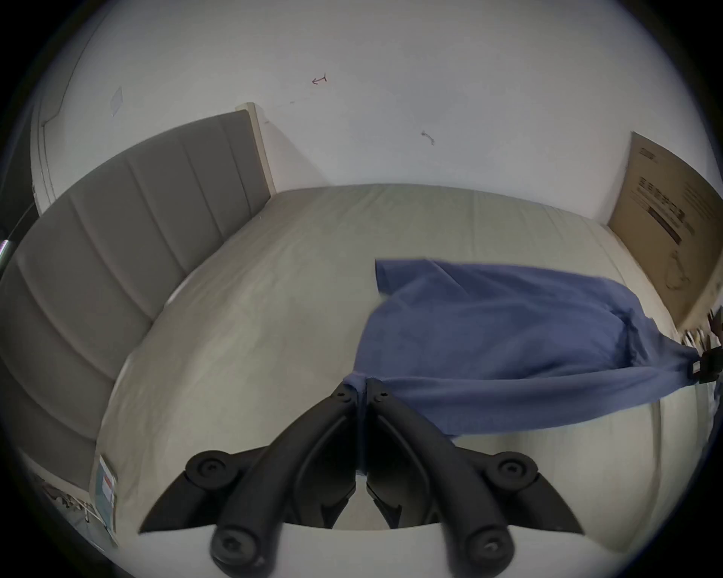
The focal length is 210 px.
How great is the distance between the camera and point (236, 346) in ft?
0.872

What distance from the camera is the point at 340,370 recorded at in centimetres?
23.5

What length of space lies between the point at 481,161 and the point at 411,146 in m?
0.240

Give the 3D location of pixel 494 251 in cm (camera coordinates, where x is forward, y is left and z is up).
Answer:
(36.5, -26.1, 7.5)

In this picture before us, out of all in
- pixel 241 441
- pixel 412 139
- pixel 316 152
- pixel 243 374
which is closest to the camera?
pixel 241 441

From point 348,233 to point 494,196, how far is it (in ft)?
1.686

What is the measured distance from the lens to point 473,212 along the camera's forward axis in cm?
48.7

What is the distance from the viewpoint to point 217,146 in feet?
1.377

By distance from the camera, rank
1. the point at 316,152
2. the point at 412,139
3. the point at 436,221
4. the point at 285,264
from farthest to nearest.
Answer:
1. the point at 316,152
2. the point at 412,139
3. the point at 436,221
4. the point at 285,264

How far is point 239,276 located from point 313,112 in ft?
1.925

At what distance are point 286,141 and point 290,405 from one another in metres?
0.807

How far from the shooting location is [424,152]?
586 mm

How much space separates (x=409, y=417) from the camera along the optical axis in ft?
0.232

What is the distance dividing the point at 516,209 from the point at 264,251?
694 mm

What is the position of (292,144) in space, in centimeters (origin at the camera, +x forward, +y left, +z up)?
(63.0, 25.1, 52.4)

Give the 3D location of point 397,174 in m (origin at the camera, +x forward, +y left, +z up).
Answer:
(0.661, -0.121, 0.396)

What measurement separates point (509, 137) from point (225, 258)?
90.2 centimetres

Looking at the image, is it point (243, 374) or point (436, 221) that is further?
point (436, 221)

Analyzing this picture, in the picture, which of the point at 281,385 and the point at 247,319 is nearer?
the point at 281,385

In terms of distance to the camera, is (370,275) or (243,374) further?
(370,275)

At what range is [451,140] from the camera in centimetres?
53.3

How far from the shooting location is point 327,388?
22.1cm

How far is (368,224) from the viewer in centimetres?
46.6
